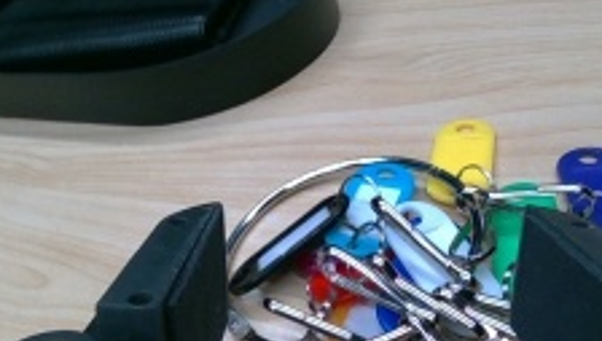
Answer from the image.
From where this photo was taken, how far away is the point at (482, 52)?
26.2 centimetres

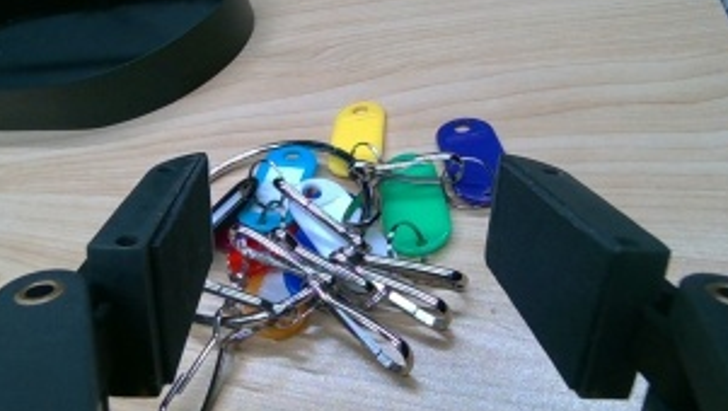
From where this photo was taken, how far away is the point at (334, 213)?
17.7 centimetres

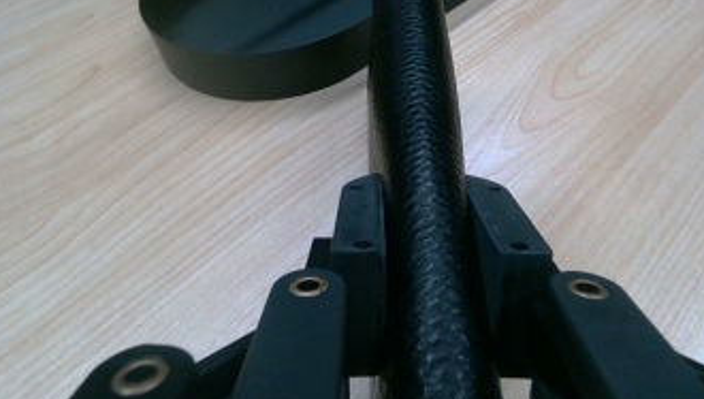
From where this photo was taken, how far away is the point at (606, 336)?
6.0 centimetres

